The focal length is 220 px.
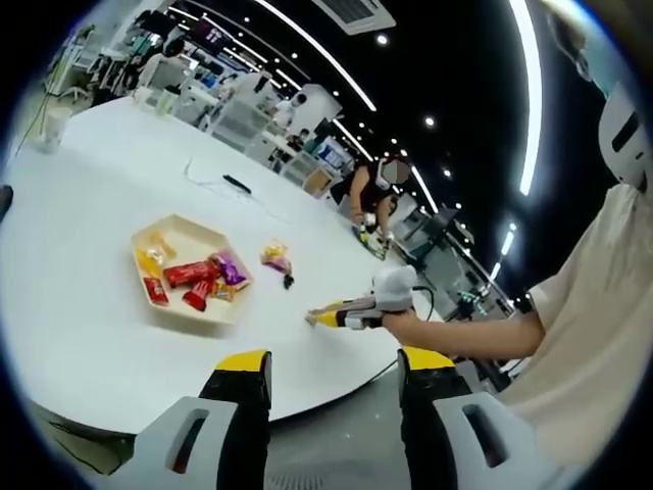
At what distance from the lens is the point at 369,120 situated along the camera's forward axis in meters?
4.901

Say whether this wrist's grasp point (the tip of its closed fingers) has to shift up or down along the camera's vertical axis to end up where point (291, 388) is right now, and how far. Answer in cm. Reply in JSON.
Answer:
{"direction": "down", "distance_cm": 15.5}

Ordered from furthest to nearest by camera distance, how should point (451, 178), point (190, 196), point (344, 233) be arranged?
point (451, 178)
point (344, 233)
point (190, 196)

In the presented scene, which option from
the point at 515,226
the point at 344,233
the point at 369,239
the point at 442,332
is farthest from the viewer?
the point at 515,226

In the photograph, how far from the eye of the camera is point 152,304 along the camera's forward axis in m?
0.179

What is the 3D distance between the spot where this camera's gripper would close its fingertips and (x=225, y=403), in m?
0.077

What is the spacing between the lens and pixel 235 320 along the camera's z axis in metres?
0.265

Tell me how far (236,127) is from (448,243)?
17.373ft

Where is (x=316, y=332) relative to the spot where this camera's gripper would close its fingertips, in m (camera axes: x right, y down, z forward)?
(-0.025, 0.118, 0.298)

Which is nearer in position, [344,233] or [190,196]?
[190,196]

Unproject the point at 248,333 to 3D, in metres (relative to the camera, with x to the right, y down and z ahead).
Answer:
(-0.126, 0.128, 0.299)

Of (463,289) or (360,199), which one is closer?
(360,199)

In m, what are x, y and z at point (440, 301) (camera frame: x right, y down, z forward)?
(2.675, 1.250, 4.677)

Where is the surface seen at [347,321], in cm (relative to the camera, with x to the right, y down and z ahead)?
(3.1, 12.6, 37.1)

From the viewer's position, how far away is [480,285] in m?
4.453

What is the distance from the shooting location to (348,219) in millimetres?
1758

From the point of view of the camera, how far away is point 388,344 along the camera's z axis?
1.970 feet

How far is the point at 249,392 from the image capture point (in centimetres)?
6.6

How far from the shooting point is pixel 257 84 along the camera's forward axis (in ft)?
5.572

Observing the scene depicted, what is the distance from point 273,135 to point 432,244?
3.234 m

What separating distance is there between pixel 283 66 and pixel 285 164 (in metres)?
4.009

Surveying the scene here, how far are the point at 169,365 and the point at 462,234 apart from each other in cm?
598.7

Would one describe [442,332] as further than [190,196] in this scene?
No

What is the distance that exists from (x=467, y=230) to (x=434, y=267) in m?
1.453

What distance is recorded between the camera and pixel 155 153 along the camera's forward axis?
1.366ft

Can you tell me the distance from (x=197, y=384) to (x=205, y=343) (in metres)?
0.062

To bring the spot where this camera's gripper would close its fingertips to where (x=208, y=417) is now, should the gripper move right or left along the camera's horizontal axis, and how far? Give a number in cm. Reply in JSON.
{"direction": "left", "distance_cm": 3.7}
